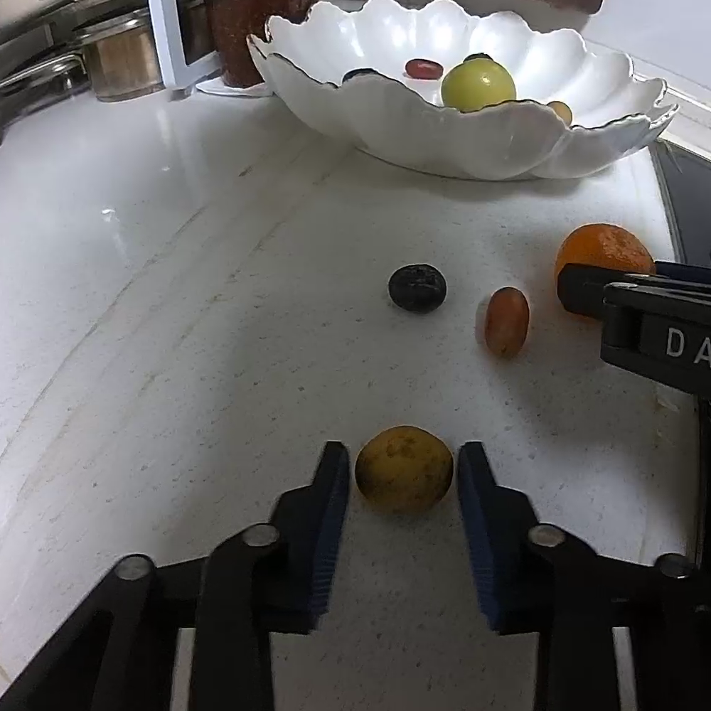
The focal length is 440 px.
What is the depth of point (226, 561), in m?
0.068
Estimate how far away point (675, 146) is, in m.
0.307
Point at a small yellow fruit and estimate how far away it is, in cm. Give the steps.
Pixel: (404, 468)
Edge pixels: (403, 426), (403, 515)
Size in the image = 515 - 426 = 89 px
Physical size ≈ 2.5 cm
Distance from the camera = focal length × physical size / size in the image = 440 × 2.5 / 89 = 12.4 cm
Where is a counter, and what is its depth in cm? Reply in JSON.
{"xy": [124, 286], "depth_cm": 17.7}
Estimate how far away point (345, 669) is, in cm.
9.7
